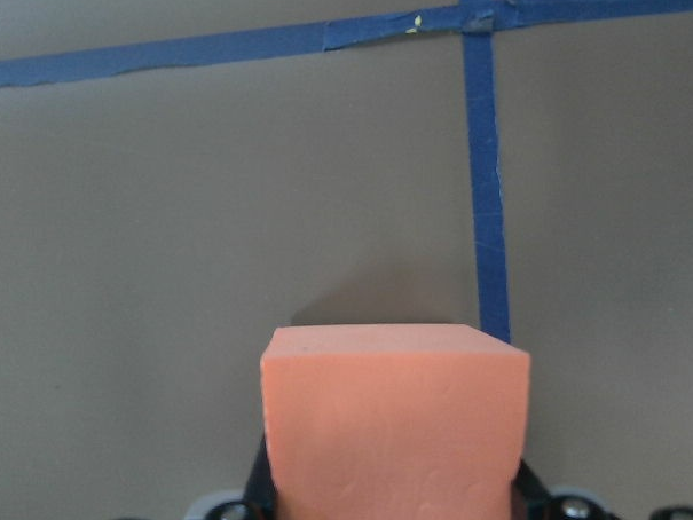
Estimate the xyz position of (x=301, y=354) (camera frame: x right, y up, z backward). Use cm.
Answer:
(-1.0, -2.1, -11.9)

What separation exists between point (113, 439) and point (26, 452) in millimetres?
34

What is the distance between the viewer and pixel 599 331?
181mm

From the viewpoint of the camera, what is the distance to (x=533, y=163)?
0.584ft

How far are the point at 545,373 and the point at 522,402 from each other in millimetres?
70

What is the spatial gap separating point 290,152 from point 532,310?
0.322 feet

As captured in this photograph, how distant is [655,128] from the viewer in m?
0.176

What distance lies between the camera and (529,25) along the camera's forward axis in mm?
175

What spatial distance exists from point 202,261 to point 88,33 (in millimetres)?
86

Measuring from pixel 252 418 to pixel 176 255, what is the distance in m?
0.063

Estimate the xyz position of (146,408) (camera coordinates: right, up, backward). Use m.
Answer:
(-0.072, -0.053, -0.189)

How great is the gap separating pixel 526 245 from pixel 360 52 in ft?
0.280

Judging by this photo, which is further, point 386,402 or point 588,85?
point 588,85

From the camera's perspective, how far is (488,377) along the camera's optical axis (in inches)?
4.65

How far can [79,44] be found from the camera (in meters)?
0.181

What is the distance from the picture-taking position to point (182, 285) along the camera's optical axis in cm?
18.5

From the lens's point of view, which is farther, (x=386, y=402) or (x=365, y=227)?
(x=365, y=227)

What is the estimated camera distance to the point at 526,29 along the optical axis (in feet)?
0.575

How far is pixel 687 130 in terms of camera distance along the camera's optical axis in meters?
0.175

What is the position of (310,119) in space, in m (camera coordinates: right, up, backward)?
(-0.012, 0.047, -0.180)
